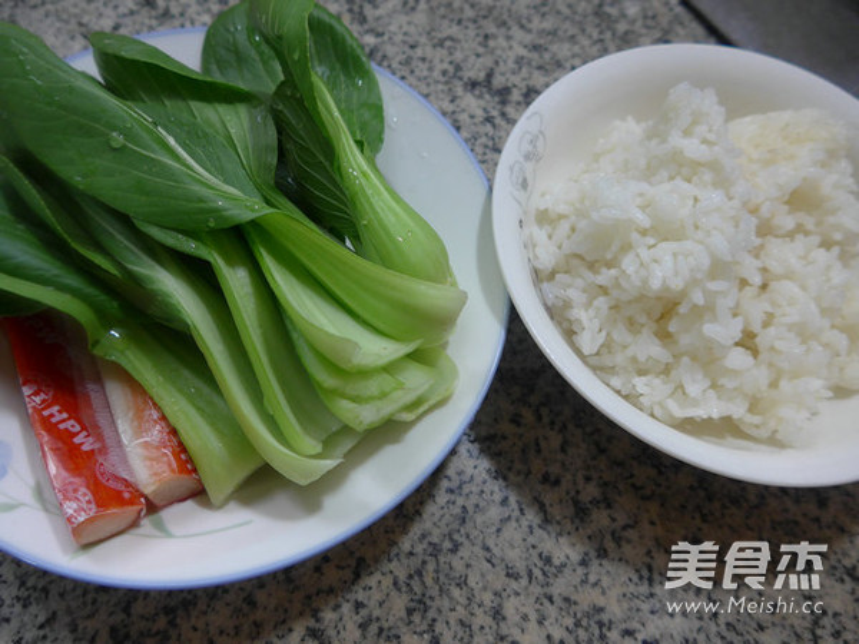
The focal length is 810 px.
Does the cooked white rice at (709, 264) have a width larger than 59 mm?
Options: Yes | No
Yes
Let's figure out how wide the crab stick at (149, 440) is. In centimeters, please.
1.7 cm
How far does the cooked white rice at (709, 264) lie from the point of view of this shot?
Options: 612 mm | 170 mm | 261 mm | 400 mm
261 mm
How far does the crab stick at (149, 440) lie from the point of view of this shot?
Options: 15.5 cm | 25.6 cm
25.6 cm
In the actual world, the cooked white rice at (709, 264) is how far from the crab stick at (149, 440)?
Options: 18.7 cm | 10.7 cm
18.7 cm
